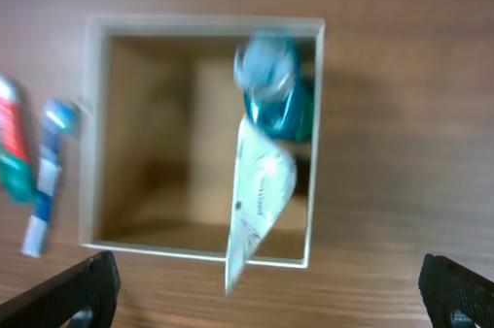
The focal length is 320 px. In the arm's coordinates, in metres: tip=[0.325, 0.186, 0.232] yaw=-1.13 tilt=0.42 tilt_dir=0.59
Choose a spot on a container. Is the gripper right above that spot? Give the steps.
Container: at (153, 248)
Where the gripper would land: (293, 180)
Gap right in the image ≈ -0.109 m
Gap up in the image ≈ -0.047 m
Image right, in the arm's axes = (cos(yaw), sin(yaw)) = (cos(-1.13), sin(-1.13)) = (0.427, -0.904)
Image up, in the arm's axes = (-sin(yaw), cos(yaw)) = (0.904, 0.427)
Move = gap right × image right + gap up × image up = -0.109 × (0.427, -0.904) + (-0.047) × (0.904, 0.427) = (-0.089, 0.078) m
Target = tip + move = (0.325, 0.186) + (-0.089, 0.078) = (0.236, 0.264) m
Distance to move = √((-0.089)² + 0.078²) = 0.118 m
Lined up (within 0.02 m)? 0.118 ≥ 0.02, so no
